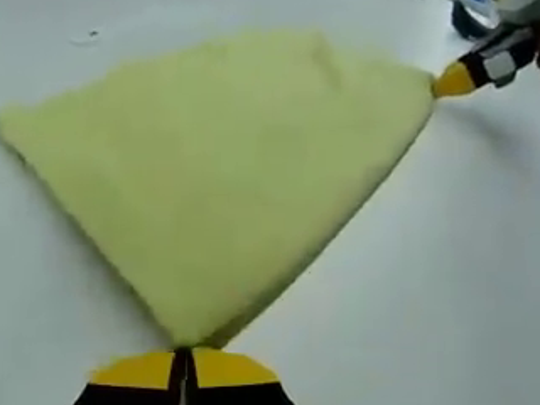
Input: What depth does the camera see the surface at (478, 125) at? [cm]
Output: about 33.1cm
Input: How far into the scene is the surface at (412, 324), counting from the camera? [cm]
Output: about 15.3cm
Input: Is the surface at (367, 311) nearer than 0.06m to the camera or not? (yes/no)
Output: no
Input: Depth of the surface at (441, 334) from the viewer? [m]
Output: about 0.151m
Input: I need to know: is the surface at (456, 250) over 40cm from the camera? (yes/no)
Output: no
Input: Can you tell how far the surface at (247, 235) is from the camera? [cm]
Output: about 16.8cm
